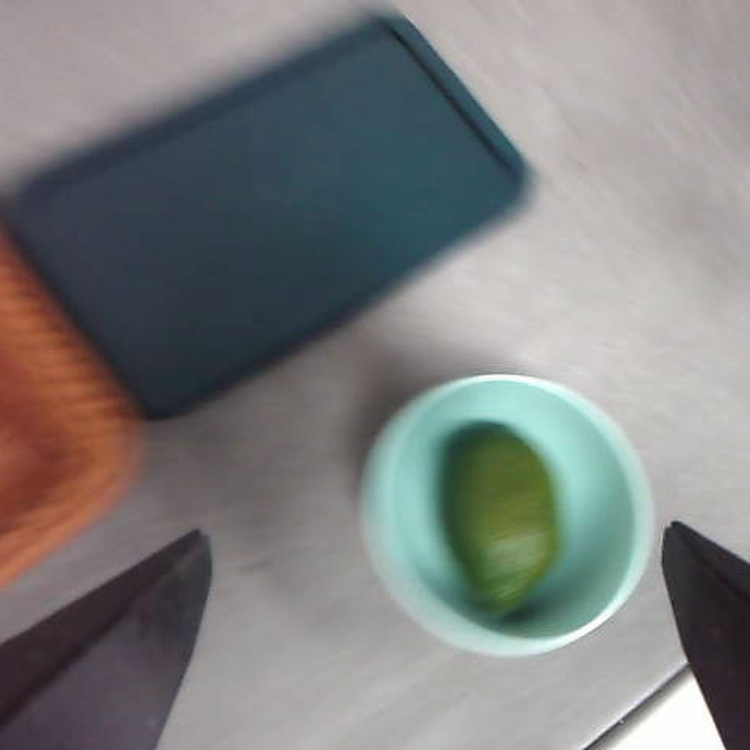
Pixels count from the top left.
How far away along the pointing direction is the bowl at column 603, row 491 from the gripper fingertips in millimeters? Tell me briefly.
Answer:
186 mm in the pointing direction.
Say whether the arm needs to shift left or right to align with the bowl. Tell me briefly.
Answer:
Going by the photo, right.
